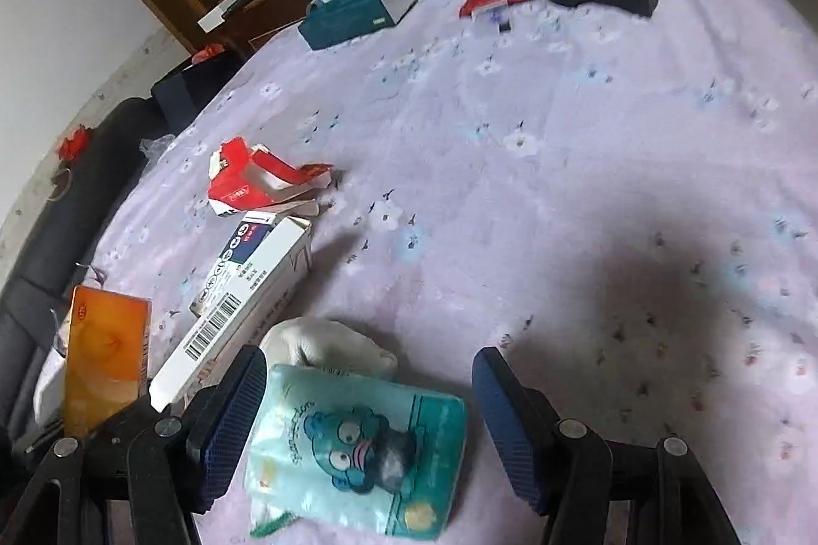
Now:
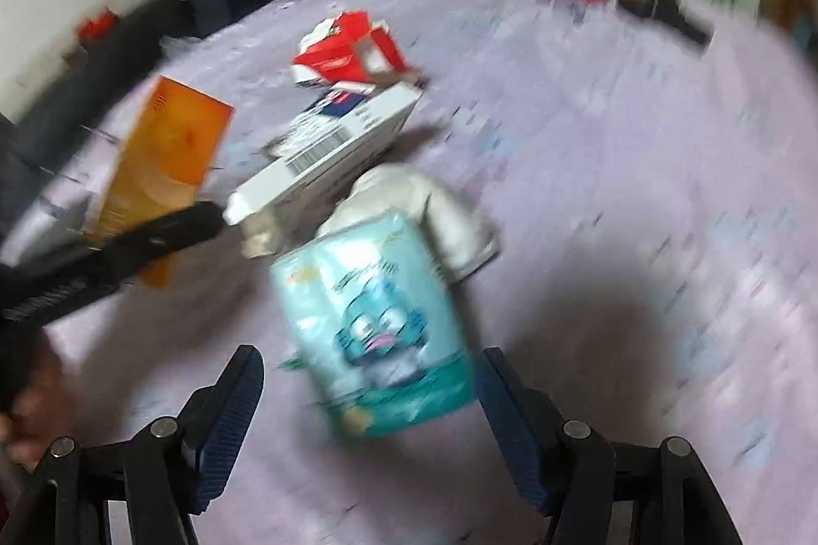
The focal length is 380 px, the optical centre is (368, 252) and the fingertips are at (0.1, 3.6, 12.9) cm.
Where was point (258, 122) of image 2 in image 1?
[202, 253]
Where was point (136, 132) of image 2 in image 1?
[71, 342]
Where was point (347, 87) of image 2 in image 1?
[254, 217]
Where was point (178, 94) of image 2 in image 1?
[96, 301]
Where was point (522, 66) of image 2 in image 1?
[442, 121]
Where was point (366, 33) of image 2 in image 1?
[248, 161]
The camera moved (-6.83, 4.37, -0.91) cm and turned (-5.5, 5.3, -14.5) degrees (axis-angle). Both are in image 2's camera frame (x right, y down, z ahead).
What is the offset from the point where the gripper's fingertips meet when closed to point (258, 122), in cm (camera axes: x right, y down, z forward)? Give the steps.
In image 1: (202, 253)
Lens distortion: small
Corrected for the turn = (202, 253) rotated by (5.5, -5.3, 14.5) degrees = (167, 167)
Disparity in x = 167 - 258 = -91 px
Pixels from centre = 167 - 368 = -201 px
Depth = (focal length * move right - pixels from centre * move ahead) / disparity = (380 * (-6.83) - (-201) * (-0.91)) / (-91) = (-2595.4 - 182.91) / (-91) = -2778.31 / (-91) = 30.5 cm
Right of the camera ~ -9.5 cm
Down from the camera ~ -11.3 cm
From the fingertips = (right, down, depth) - fingertips = (-9.5, -11.3, 30.5) - (0.1, 3.6, 12.9) = (-9.6, -14.9, 17.6) cm
Is that point where the fingertips would close? no
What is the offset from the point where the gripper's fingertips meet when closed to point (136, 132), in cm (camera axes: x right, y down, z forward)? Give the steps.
In image 1: (71, 342)
Lens distortion: too large to triangulate
Depth by eye ~ 14.7 cm
Right of the camera ~ -10.9 cm
Down from the camera ~ -5.6 cm
From the fingertips = (right, down, depth) - fingertips = (-10.9, -5.6, 14.7) - (0.1, 3.6, 12.9) = (-11.0, -9.2, 1.8) cm
Is that point where the fingertips would close? no
